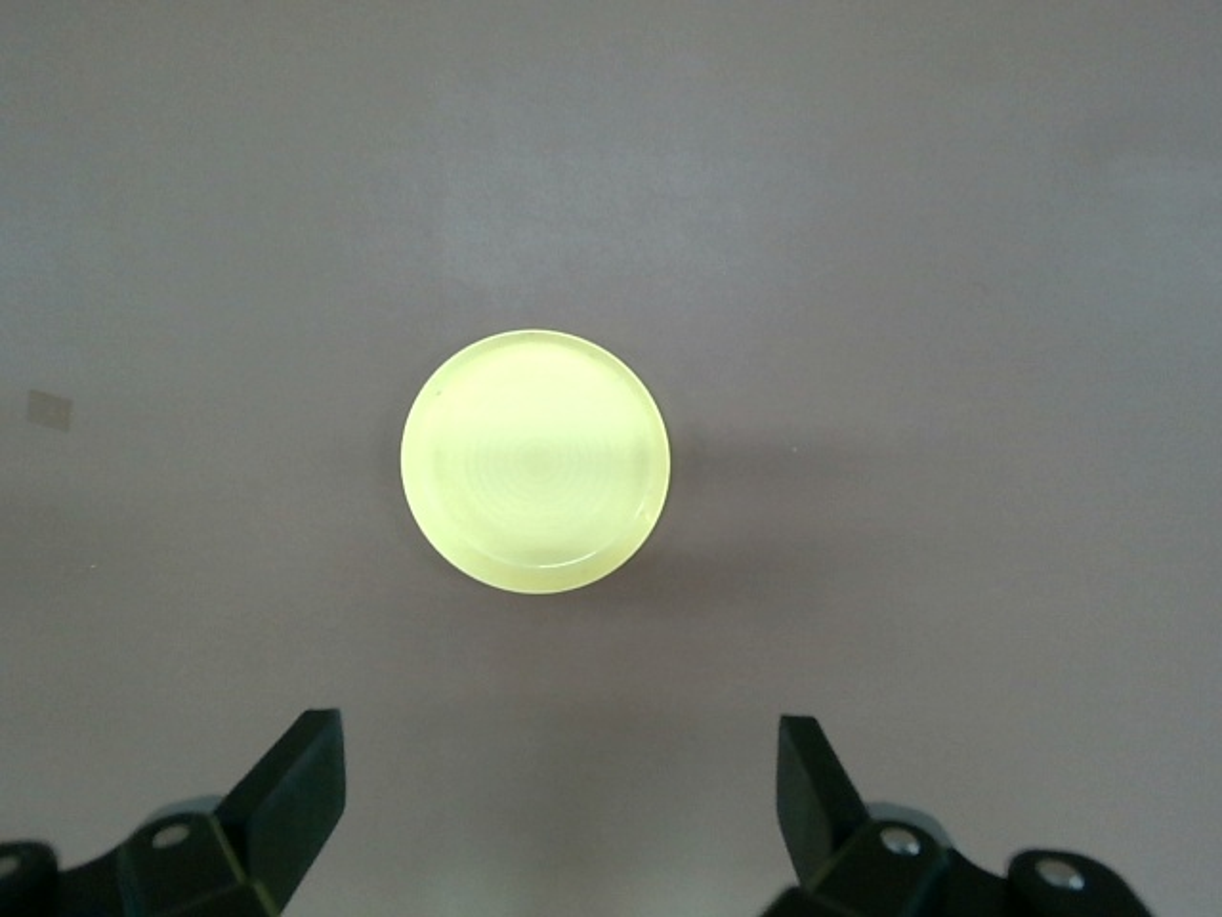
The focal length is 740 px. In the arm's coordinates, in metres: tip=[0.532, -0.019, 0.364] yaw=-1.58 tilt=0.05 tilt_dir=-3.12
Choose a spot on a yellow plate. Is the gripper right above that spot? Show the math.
Yellow plate: at (537, 459)
Where the gripper would land: (594, 460)
Offset right in the image ≈ -0.041 m
Offset up in the image ≈ 0.002 m
Image right, in the arm's axes = (cos(yaw), sin(yaw)) = (cos(-1.58), sin(-1.58)) = (-0.009, -1.000)
Image up, in the arm's axes = (-sin(yaw), cos(yaw)) = (1.000, -0.009)
Move = offset right × image right + offset up × image up = -0.041 × (-0.009, -1.000) + 0.002 × (1.000, -0.009) = (0.002, 0.041) m
Target = tip + move = (0.532, -0.019) + (0.002, 0.041) = (0.534, 0.022) m
Distance to move = √(0.002² + 0.041²) = 0.041 m
Lined up (within 0.02 m)? 0.041 ≥ 0.02, so no
